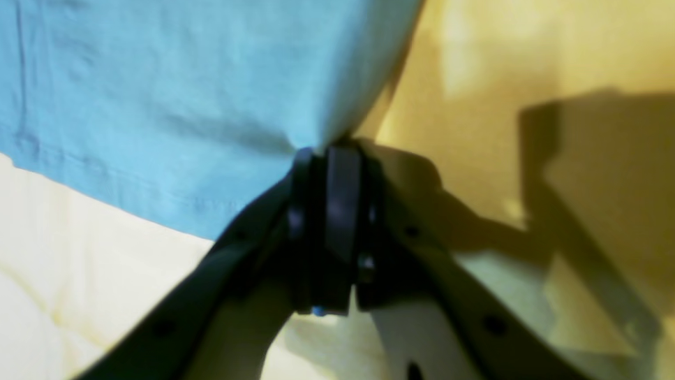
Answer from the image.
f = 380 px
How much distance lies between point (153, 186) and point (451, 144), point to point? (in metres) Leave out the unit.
0.137
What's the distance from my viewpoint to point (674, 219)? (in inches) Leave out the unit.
3.4
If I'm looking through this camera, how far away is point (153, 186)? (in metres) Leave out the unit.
0.175
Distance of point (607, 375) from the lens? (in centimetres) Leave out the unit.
10.2
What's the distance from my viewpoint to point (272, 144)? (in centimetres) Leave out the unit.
14.1
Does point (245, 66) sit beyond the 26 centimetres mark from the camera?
no
